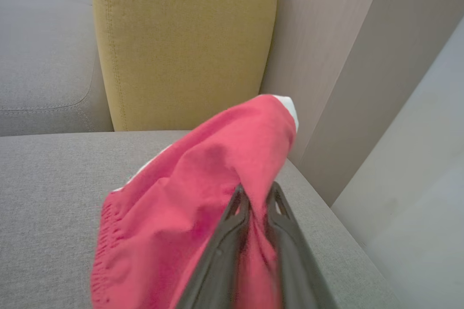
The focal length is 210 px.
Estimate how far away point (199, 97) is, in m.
0.413
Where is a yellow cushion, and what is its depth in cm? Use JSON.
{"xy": [182, 60], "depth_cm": 35.8}
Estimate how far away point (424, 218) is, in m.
0.417
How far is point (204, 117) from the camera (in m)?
0.445
